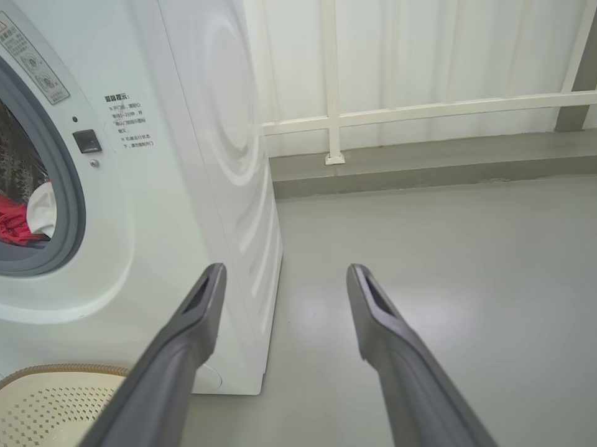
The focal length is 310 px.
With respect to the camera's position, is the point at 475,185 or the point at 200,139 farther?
the point at 475,185

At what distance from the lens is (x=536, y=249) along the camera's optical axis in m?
0.777

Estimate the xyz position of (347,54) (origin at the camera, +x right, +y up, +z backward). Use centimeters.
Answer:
(16.2, 57.9, -110.9)

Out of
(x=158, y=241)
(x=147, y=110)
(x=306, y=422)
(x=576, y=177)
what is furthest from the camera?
(x=576, y=177)

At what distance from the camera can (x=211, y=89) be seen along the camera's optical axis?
0.370 m

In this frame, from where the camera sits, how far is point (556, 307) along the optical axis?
24.51 inches

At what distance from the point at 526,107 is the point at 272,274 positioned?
42.87 inches

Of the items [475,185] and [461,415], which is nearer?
[461,415]

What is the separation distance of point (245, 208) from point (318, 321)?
12.52 inches

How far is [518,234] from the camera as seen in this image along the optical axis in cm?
84.0

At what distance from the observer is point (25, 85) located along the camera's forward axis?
265mm

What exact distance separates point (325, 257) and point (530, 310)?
45.6cm

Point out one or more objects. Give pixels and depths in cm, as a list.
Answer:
- white railing (438, 105): 113.3 cm

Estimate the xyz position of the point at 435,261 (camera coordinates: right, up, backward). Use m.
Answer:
(0.335, -0.096, -0.781)

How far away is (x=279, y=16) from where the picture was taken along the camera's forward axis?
1.046m

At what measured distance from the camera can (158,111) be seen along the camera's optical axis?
0.254 metres

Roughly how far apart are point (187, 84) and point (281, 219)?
76.2 cm

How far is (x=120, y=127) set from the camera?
0.260 metres
